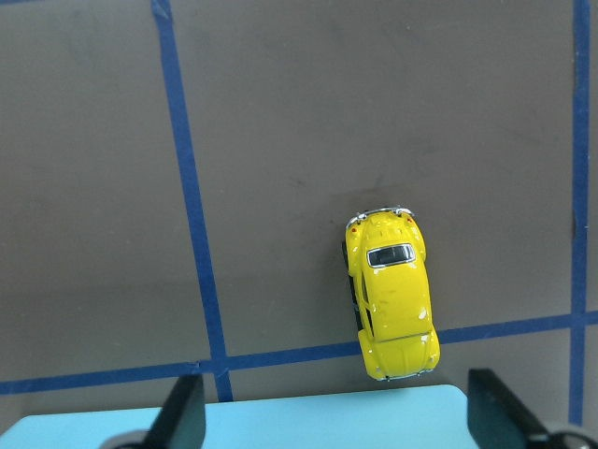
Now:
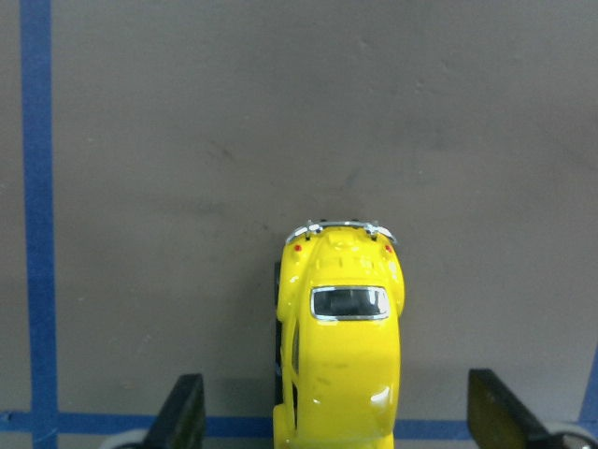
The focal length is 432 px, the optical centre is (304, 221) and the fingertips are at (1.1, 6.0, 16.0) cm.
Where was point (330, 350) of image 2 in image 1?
[384, 284]
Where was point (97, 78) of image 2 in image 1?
[220, 156]
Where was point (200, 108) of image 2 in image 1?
[280, 160]
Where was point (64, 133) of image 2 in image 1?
[206, 191]
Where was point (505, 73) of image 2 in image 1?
[464, 96]
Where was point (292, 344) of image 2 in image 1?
[361, 287]
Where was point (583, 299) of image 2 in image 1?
[552, 227]
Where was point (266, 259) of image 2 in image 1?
[336, 241]
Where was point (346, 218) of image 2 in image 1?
[380, 206]
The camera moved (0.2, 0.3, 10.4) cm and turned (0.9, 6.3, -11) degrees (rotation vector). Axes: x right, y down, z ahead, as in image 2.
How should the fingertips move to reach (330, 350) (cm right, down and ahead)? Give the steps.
Same point in image 1: (384, 284)
Lens distortion: small
Corrected for the turn = (384, 284) rotated by (-0.9, -6.3, 11) degrees = (322, 300)
Disparity in y = 300 − 350 = -50 px
Pixels from centre = 300 − 221 = 79 px
Depth = (focal length × move down − pixels from centre × move ahead) / disparity = (432 × 0.3 − 79 × 10.4) / (-50) = (129.6 − 821.6) / (-50) = -692 / (-50) = 13.8 cm
Right of the camera = (x − centre x) × depth / focal length = (330 − 304) × 13.8 / 432 = 0.8 cm
Down from the camera = (y − centre y) × depth / focal length = (350 − 221) × 13.8 / 432 = 4.1 cm
Offset = (right, down, depth) − fingertips = (0.8, 4.1, 13.8) − (1.1, 6.0, 16.0) = (-0.3, -1.9, -2.2) cm
Between the fingers? no
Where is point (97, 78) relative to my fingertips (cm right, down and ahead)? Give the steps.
Same point in image 1: (220, 156)
Lens distortion: small
Corrected for the turn = (220, 156) rotated by (-0.9, -6.3, 11) degrees = (184, 141)
Disparity in x = 184 − 97 = 87 px
Pixels from centre = 184 − 304 = -120 px
Depth = (focal length × move right − pixels from centre × move ahead) / disparity = (432 × 0.2 − (-120) × 10.4) / 87 = (86.4 − (-1248)) / 87 = 1334.4 / 87 = 15.3 cm
Right of the camera = (x − centre x) × depth / focal length = (97 − 304) × 15.3 / 432 = -7.3 cm
Down from the camera = (y − centre y) × depth / focal length = (78 − 221) × 15.3 / 432 = -5.1 cm
Offset = (right, down, depth) − fingertips = (-7.3, -5.1, 15.3) − (1.1, 6.0, 16.0) = (-8.4, -11.1, -0.7) cm
Between the fingers? no
